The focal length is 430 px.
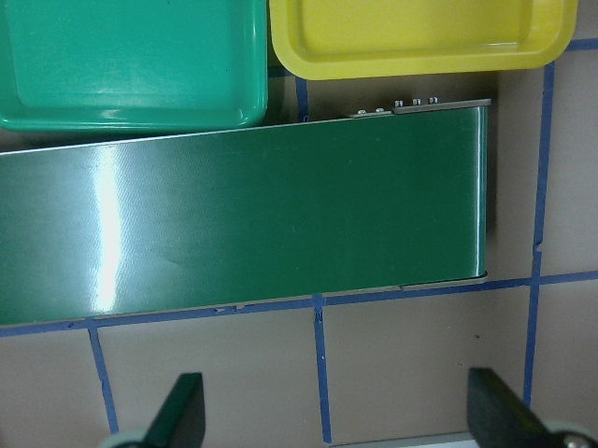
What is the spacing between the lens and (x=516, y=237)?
454 millimetres

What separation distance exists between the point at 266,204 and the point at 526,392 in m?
0.392

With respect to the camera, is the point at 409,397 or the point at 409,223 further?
the point at 409,397

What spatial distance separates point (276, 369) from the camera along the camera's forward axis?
1.599 ft

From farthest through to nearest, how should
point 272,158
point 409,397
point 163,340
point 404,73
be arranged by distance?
1. point 409,397
2. point 163,340
3. point 404,73
4. point 272,158

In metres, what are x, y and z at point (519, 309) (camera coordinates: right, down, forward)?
(0.240, 0.094, 0.478)

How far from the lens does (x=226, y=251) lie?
373 mm

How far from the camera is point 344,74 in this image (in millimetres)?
375

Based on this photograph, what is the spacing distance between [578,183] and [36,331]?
587mm

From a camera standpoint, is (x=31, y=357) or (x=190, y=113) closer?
(x=190, y=113)

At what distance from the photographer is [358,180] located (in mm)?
360

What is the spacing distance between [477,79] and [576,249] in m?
0.213

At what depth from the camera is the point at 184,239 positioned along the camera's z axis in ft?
1.212

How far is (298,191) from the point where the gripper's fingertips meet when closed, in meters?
0.218

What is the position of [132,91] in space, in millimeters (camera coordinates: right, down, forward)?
(-155, -121, 398)

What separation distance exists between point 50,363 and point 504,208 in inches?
20.17

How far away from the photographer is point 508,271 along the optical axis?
18.28 inches

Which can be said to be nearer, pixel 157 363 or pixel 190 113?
pixel 190 113

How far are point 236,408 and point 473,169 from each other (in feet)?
1.198

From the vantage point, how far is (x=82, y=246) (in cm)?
36.9

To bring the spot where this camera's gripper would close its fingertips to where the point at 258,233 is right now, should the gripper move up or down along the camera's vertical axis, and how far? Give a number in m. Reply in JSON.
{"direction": "up", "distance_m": 0.049}

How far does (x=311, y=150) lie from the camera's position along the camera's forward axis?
1.156 feet

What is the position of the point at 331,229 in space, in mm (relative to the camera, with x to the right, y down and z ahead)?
(26, 4, 370)

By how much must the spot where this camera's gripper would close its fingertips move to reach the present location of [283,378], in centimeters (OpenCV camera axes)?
(-3.1, 11.7, 33.1)

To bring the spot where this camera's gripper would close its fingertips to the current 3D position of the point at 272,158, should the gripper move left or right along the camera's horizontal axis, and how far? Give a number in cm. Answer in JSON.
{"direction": "left", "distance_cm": 3.5}

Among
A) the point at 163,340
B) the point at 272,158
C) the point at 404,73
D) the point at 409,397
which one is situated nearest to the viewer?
the point at 272,158

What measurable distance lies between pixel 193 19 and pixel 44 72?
144 mm
